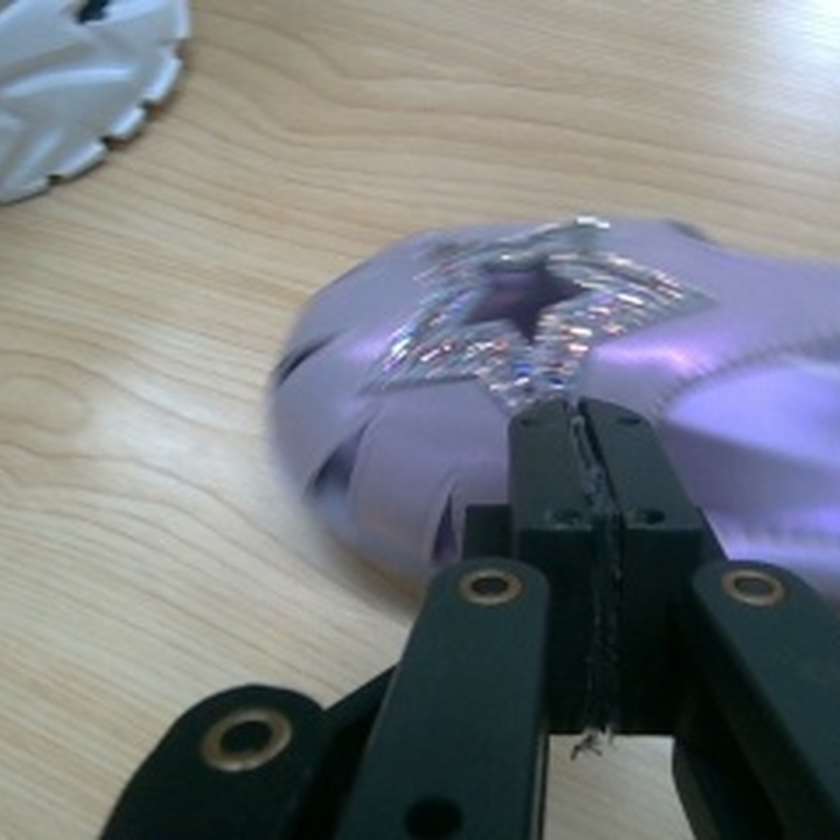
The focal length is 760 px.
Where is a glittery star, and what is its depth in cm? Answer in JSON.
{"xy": [533, 295], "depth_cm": 13.1}
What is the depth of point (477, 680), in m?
0.059
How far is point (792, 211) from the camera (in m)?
0.188
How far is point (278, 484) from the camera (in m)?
0.155
